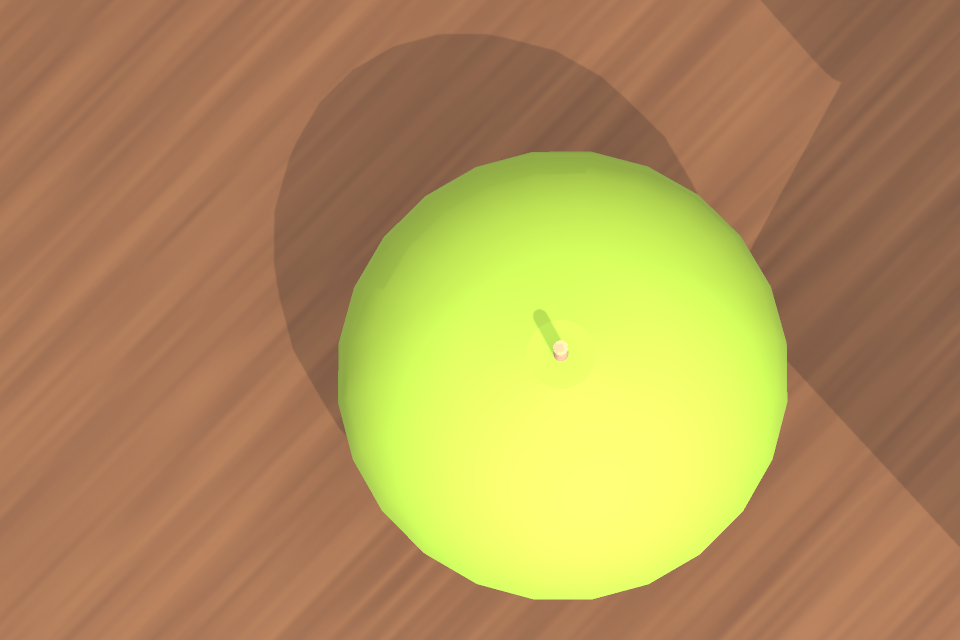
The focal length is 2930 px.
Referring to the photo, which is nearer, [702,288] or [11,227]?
[702,288]

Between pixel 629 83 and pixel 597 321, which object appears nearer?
pixel 597 321

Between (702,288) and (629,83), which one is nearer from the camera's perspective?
(702,288)

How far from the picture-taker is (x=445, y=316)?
0.50 metres

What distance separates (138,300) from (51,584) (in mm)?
58

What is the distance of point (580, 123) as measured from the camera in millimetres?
579

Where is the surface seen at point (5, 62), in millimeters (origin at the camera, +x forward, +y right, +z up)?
(584, -95, 51)

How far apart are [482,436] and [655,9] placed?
0.12 m

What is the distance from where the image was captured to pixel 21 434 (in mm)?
576

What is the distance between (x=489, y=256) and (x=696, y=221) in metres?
0.04

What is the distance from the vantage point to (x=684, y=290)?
0.51 m

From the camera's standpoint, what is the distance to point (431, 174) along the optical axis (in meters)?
0.58

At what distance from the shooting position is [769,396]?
20.33 inches

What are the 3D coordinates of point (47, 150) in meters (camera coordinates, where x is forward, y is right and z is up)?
(0.582, -0.086, 0.034)

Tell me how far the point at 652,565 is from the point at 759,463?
26 millimetres

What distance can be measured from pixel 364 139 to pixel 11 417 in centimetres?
8.8

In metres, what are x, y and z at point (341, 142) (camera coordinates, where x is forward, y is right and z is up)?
(0.580, -0.027, 0.035)

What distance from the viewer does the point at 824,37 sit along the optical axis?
0.58 meters

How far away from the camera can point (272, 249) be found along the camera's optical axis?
578mm

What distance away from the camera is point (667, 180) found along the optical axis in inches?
20.81

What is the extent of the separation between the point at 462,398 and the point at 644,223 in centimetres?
4.4
